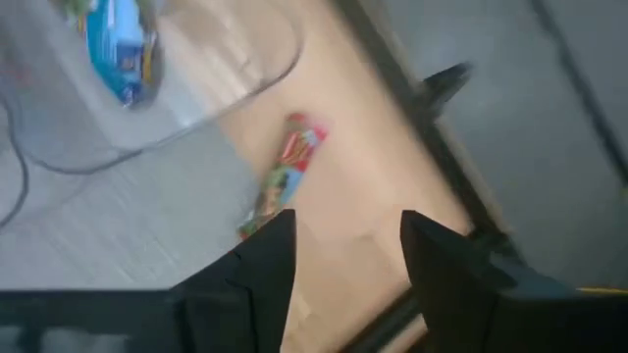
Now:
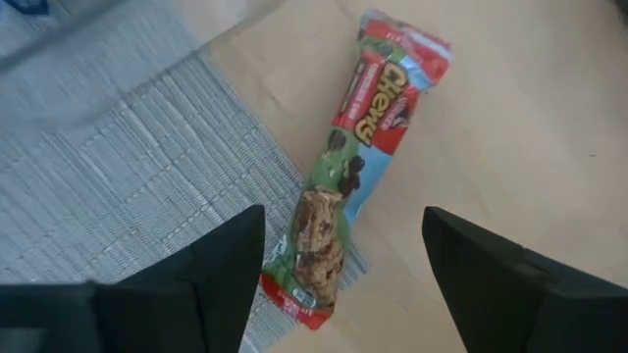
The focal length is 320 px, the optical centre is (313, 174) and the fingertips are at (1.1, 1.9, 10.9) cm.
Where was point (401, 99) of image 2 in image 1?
[306, 148]
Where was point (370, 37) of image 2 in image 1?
[292, 122]
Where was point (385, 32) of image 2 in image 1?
[298, 120]
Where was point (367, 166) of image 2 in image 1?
[291, 177]
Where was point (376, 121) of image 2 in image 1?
[295, 158]
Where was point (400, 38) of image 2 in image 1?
[307, 123]
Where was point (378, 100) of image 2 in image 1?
[296, 149]
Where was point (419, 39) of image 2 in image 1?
[316, 123]
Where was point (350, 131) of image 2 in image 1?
[283, 162]
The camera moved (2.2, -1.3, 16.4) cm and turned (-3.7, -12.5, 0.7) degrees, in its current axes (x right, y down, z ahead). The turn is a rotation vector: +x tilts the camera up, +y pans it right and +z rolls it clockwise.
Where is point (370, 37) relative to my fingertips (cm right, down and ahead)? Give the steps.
Same point in image 1: (292, 122)
Lens distortion: small
Without the rotation = (292, 122) rotated by (3.7, 12.5, -0.7) degrees = (362, 100)
Disparity in y = 100 − 37 = 63 px
Pixels from centre = 100 − 174 = -74 px
Depth = (focal length × move down − pixels from centre × move ahead) ÷ disparity = (320 × (-1.3) − (-74) × 16.4) ÷ 63 = (-416 − (-1213.6)) ÷ 63 = 797.6 ÷ 63 = 12.7 cm
Right of the camera = (x − centre x) × depth ÷ focal length = (370 − 313) × 12.7 ÷ 320 = 2.3 cm
Down from the camera = (y − centre y) × depth ÷ focal length = (37 − 174) × 12.7 ÷ 320 = -5.4 cm
From the fingertips = (right, down, depth) − fingertips = (2.3, -5.4, 12.7) − (1.1, 1.9, 10.9) = (1.2, -7.3, 1.8) cm
Would the fingertips close on that exact spot? no
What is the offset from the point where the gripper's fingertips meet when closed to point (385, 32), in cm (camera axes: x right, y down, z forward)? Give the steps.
Same point in image 1: (298, 120)
Lens distortion: small
Without the rotation = (298, 120) rotated by (3.7, 12.5, -0.7) degrees = (368, 97)
Disparity in y = 97 − 32 = 65 px
Pixels from centre = 97 − 174 = -77 px
Depth = (focal length × move down − pixels from centre × move ahead) ÷ disparity = (320 × (-1.3) − (-77) × 16.4) ÷ 65 = (-416 − (-1262.8)) ÷ 65 = 846.8 ÷ 65 = 13.0 cm
Right of the camera = (x − centre x) × depth ÷ focal length = (385 − 313) × 13.0 ÷ 320 = 2.9 cm
Down from the camera = (y − centre y) × depth ÷ focal length = (32 − 174) × 13.0 ÷ 320 = -5.8 cm
From the fingertips = (right, down, depth) − fingertips = (2.9, -5.8, 13.0) − (1.1, 1.9, 10.9) = (1.8, -7.7, 2.1) cm
Would the fingertips close on that exact spot? no
